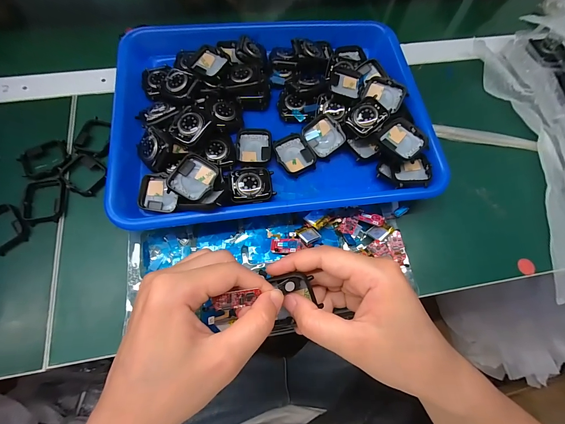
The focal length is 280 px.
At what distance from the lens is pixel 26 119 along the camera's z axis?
0.344 m

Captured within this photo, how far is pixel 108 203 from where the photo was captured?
0.798 ft

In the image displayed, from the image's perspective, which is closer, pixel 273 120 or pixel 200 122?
pixel 200 122

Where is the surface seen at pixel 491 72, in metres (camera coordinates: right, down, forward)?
(0.269, -0.179, 0.353)

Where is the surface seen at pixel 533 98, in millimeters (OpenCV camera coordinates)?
(311, -140, 341)

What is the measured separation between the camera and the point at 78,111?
331 mm

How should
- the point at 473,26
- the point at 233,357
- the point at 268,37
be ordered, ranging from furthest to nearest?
the point at 473,26, the point at 268,37, the point at 233,357

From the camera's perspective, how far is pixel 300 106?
1.010ft

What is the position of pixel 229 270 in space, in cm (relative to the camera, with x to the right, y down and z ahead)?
(-3.2, 3.5, 16.7)

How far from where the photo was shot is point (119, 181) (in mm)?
257

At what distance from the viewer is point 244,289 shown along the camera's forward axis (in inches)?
6.81

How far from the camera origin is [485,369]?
0.610 m

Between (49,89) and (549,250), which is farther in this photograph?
(49,89)

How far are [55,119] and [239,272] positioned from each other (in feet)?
1.246

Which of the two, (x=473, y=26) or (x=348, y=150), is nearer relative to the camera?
(x=348, y=150)

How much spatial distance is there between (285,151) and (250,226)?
89mm

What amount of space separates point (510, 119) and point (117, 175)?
1.539ft

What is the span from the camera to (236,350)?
0.146m

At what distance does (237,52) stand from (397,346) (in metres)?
0.317

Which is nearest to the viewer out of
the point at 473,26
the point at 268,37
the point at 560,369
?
the point at 268,37

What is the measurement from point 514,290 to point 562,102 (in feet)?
1.350

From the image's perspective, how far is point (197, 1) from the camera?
1.026m

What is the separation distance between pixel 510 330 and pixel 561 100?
0.483 meters
